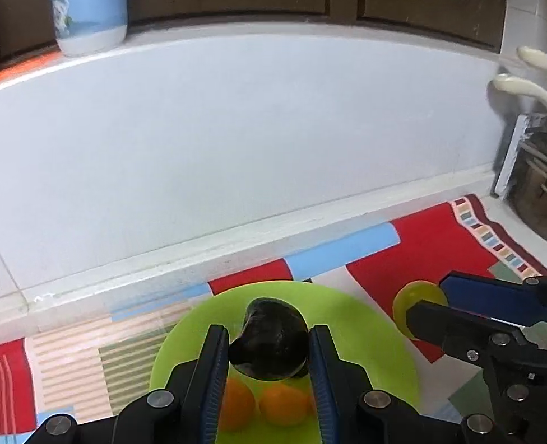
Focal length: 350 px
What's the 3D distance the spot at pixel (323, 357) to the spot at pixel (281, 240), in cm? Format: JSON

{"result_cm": 26.7}

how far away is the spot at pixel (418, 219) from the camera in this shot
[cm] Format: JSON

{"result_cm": 44.3}

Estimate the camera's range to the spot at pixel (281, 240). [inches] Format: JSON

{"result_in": 14.4}

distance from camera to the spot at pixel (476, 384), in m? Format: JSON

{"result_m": 0.255}

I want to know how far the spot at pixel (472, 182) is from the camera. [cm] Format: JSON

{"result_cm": 49.4}

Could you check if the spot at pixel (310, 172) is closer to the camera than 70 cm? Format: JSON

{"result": true}

